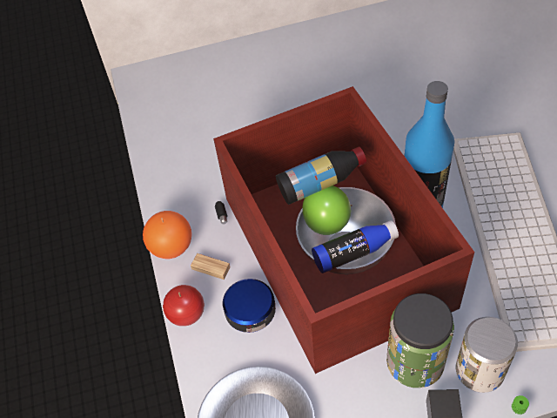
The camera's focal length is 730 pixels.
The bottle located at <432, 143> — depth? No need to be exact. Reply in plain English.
Roughly 1.1 m from the viewpoint.
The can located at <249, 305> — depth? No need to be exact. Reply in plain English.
Roughly 1.2 m from the viewpoint.
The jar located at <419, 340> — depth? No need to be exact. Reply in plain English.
Roughly 1.0 m from the viewpoint.
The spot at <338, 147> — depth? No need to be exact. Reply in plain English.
Roughly 1.4 m from the viewpoint.
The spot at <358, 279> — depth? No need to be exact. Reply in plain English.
Roughly 1.2 m from the viewpoint.
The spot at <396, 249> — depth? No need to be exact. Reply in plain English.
Roughly 1.3 m from the viewpoint.
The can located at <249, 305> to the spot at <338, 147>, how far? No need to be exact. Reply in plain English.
Estimated: 0.4 m.
